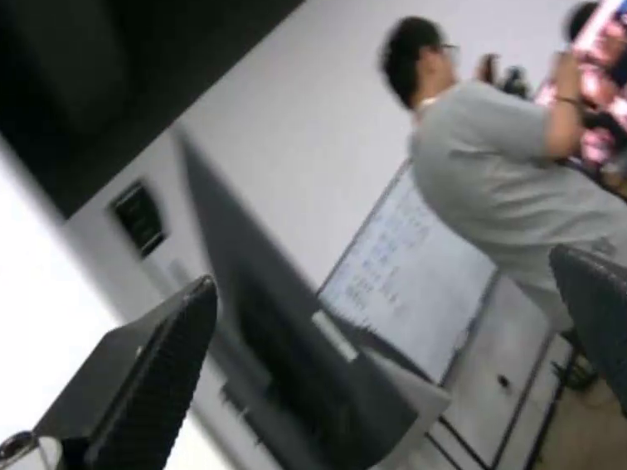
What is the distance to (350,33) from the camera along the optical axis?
10.622 feet

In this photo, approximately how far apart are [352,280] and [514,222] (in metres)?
1.618

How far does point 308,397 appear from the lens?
2.530ft

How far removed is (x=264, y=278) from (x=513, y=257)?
803 millimetres

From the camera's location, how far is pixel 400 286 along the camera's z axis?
104.46 inches

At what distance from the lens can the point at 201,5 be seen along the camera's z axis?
3060 millimetres

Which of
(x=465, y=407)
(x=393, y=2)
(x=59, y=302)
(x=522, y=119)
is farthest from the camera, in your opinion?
(x=393, y=2)

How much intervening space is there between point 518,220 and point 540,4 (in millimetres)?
3072

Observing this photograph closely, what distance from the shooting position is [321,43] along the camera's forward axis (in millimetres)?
3209

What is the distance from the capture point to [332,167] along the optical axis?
2.950 meters

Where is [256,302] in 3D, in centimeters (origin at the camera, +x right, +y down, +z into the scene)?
(-10.3, 9.5, 76.2)

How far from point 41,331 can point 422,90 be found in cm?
111.0

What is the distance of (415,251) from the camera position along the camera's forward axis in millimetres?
2725

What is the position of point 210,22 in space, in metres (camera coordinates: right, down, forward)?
(-0.765, -1.200, 3.083)

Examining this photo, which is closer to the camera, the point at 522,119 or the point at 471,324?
the point at 522,119

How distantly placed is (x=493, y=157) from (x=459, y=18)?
8.651 feet

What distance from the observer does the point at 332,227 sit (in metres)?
2.827

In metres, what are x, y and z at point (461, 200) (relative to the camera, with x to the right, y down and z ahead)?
(0.442, -0.077, 1.152)

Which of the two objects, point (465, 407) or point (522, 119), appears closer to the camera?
point (522, 119)

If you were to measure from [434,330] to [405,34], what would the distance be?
5.540ft

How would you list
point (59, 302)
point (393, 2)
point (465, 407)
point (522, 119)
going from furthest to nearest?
point (393, 2) > point (465, 407) > point (522, 119) > point (59, 302)

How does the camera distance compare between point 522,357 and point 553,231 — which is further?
point 522,357

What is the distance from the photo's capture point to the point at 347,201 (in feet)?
9.443
